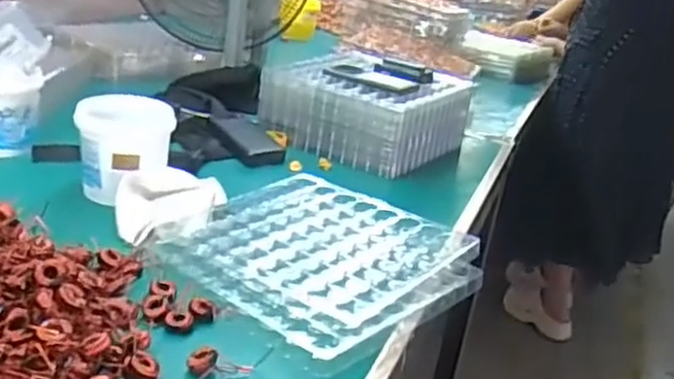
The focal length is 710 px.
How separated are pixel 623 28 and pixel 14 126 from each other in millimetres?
1462

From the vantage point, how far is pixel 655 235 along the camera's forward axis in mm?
2087

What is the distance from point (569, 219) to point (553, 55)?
515 millimetres

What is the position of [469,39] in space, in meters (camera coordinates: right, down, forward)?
(0.397, -0.450, 2.142)

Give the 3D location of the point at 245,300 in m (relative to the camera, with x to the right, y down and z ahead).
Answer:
(-0.096, 0.116, 0.746)

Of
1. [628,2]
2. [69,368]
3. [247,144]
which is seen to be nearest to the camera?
[69,368]

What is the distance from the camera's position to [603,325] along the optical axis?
2.227 metres

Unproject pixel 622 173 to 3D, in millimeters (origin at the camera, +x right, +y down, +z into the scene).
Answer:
(794, -45, 1990)

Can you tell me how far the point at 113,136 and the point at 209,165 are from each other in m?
0.214

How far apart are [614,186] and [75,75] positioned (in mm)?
1455

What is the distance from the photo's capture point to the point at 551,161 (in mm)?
2047

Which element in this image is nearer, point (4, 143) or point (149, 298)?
point (149, 298)

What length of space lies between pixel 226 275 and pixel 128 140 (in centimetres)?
27.7

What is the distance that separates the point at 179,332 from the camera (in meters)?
0.693

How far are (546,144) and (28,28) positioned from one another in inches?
57.60

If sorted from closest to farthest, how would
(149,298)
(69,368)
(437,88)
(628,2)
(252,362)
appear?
(69,368), (252,362), (149,298), (437,88), (628,2)

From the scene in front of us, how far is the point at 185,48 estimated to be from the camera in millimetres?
1642

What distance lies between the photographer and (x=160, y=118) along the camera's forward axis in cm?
97.7

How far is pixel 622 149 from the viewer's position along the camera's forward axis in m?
1.964

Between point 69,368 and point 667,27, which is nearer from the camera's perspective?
point 69,368

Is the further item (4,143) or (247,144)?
(247,144)

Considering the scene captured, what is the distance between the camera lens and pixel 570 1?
2468 mm

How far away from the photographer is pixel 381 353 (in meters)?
0.712
